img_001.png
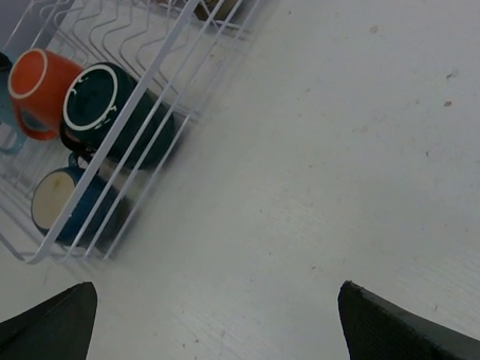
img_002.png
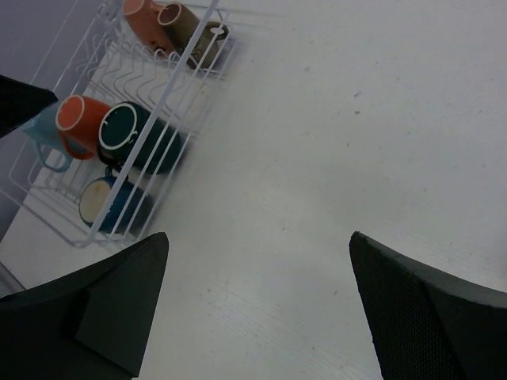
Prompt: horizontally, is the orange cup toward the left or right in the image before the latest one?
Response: left

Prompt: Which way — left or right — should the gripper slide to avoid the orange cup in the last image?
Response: right

